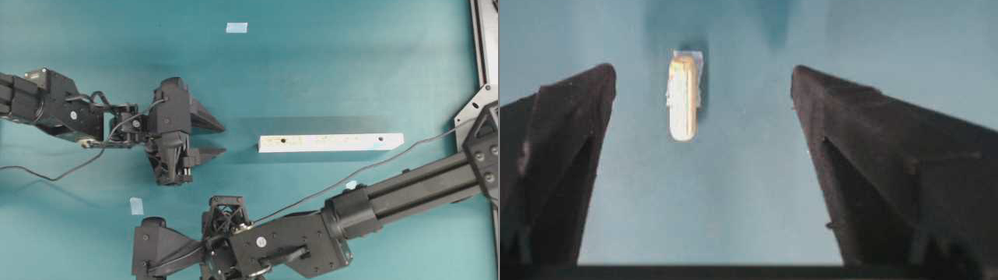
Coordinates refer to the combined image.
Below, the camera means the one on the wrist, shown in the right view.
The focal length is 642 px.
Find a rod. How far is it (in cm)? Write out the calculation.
Location: (683, 97)
Endpoints: (680, 141), (687, 51)
Size in the image = sqrt((687 - 680)^2 + (141 - 51)^2) = 90 px
Real size ≈ 2.3 cm
Depth = focal length * real size / size in the image = 642 * 2.3 / 90 = 16.4 cm
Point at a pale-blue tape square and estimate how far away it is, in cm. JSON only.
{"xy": [694, 70], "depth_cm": 15.6}
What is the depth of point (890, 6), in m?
0.16
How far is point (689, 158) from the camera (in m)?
0.17
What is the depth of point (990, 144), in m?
0.09
